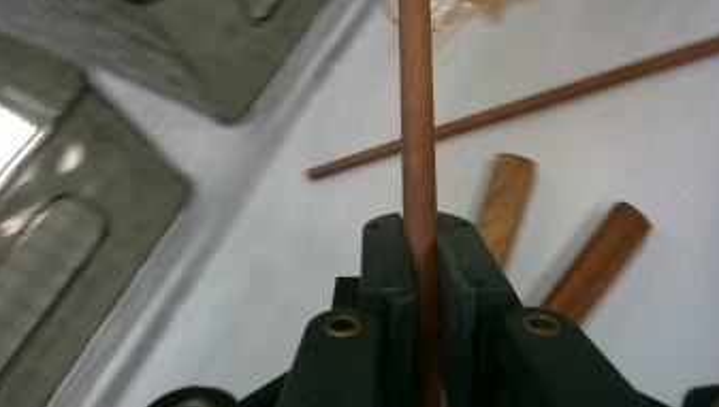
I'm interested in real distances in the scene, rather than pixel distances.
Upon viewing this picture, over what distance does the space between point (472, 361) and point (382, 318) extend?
1.6 cm

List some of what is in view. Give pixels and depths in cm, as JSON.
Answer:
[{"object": "bin", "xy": [43, 241], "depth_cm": 15.0}, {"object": "thin brown chopstick", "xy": [417, 92], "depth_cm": 9.9}]

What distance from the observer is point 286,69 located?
23.4 centimetres

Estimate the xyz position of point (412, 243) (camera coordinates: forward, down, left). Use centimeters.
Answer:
(9.5, 0.8, -1.1)

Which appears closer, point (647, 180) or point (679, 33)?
point (647, 180)

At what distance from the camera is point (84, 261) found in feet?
0.555

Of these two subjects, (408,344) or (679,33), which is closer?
(408,344)

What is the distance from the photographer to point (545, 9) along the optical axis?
228 millimetres

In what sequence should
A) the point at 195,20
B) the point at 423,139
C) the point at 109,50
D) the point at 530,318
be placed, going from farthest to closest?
1. the point at 109,50
2. the point at 195,20
3. the point at 423,139
4. the point at 530,318

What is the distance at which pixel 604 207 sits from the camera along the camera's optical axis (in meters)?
0.184

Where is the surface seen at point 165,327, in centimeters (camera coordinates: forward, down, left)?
(18.9, 5.0, 7.9)

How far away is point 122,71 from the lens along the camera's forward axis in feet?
0.770

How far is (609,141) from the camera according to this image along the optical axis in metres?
0.195

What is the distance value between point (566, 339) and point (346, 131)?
164 millimetres

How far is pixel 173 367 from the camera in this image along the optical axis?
0.182 meters

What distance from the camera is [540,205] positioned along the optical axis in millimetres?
188

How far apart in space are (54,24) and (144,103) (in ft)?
0.170

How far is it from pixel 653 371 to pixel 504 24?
16.7cm
